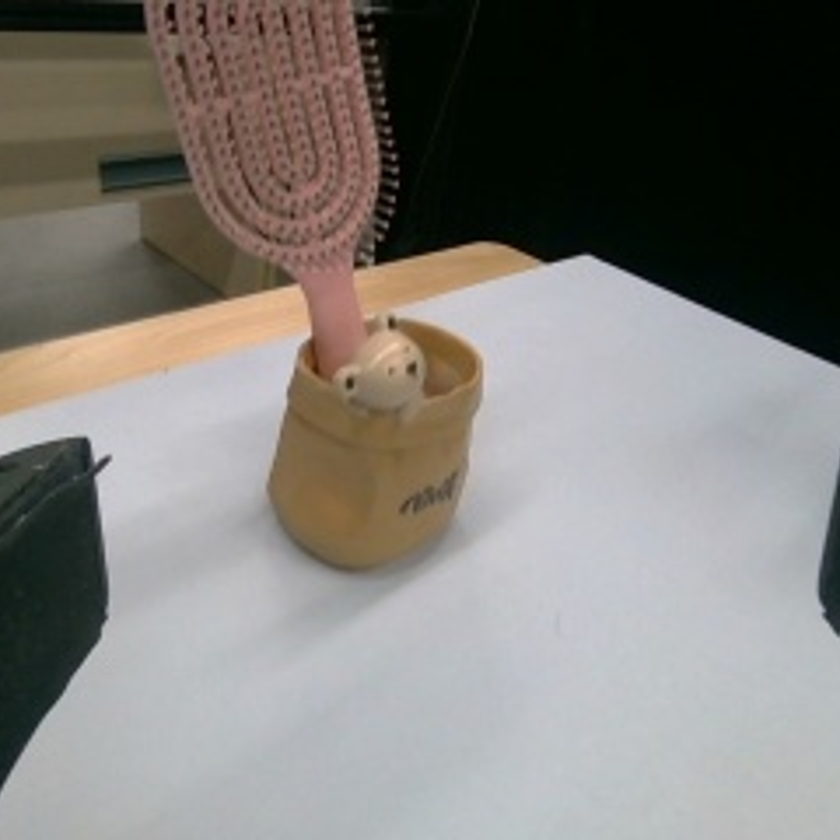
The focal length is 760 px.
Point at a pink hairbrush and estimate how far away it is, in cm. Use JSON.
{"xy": [271, 78], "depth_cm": 25.7}
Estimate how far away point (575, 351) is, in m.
0.502
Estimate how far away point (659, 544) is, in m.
0.348
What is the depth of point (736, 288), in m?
1.209
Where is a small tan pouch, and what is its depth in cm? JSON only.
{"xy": [369, 474], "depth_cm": 28.4}
